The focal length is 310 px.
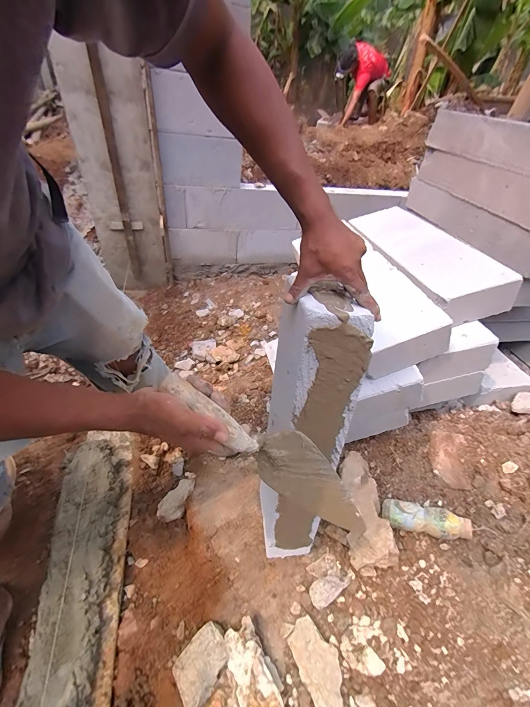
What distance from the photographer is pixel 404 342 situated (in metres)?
0.694

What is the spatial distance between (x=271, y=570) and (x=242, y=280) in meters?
1.561

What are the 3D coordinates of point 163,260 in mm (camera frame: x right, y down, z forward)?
(-557, -510, 1687)

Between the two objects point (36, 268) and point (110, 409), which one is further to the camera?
point (36, 268)

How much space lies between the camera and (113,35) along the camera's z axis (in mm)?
246

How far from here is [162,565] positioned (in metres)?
0.854

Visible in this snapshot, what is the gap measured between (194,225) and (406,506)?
1567 mm

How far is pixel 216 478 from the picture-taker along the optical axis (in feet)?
3.045

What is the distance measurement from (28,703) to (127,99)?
191.1 centimetres

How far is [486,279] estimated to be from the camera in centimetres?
79.6

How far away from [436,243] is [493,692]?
41.56 inches

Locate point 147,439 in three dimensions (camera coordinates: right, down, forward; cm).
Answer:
(-43.0, 31.5, 112.0)

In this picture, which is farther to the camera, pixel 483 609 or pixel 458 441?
pixel 458 441

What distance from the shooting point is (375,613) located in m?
0.646

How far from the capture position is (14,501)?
89.2 cm

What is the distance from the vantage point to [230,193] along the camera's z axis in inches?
64.08

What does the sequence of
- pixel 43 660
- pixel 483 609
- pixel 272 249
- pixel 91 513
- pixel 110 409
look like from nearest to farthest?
pixel 110 409 < pixel 483 609 < pixel 43 660 < pixel 91 513 < pixel 272 249

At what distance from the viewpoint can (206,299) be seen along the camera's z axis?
1678 mm

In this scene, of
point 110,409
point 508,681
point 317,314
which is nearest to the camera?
point 110,409

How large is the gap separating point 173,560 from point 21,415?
76.0 cm

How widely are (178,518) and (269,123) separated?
990 mm

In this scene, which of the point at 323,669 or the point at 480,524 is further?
the point at 480,524

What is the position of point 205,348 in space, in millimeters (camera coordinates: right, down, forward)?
(-266, -22, 1374)
